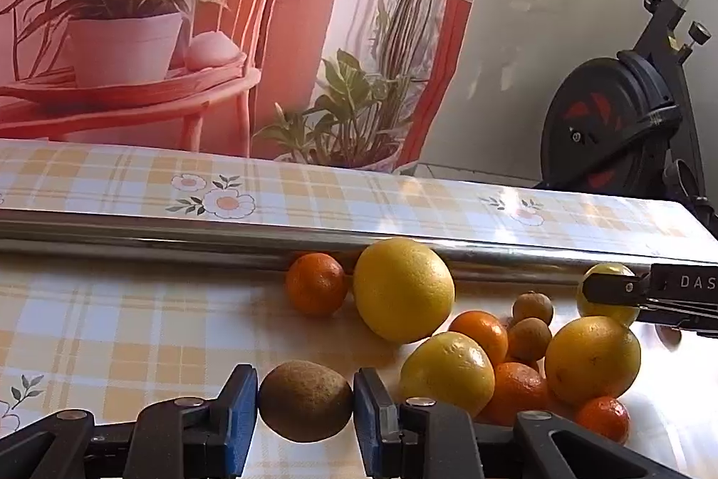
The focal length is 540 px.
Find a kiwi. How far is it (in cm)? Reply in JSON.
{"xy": [304, 401], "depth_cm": 13.6}
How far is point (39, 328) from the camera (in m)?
0.263
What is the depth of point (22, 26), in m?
0.457
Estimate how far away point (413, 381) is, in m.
0.251
